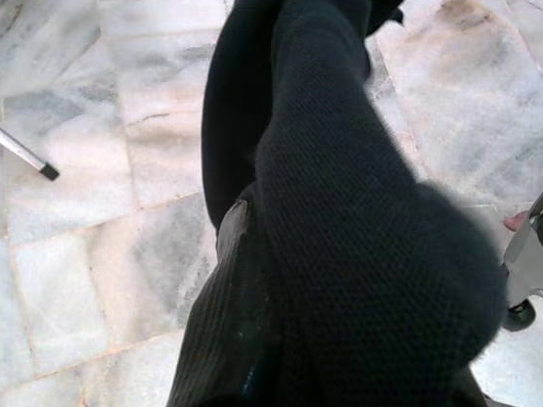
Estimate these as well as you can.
Prompt: quick q: pixel 474,4 farther from cam than pixel 522,374? (yes/no)
Response: Yes

Prompt: quick q: pixel 14,262 farther from cam than pixel 97,37? (yes/no)
Response: No

Prompt: the depth at pixel 61,406 (inches)?
Response: About 27.4 inches

Prompt: please estimate depth for pixel 90,31
Report lengths in inches.
Response: About 36.2 inches

Prompt: Could you estimate how far pixel 155,69 is from the camera (inches)?
Response: About 34.7 inches

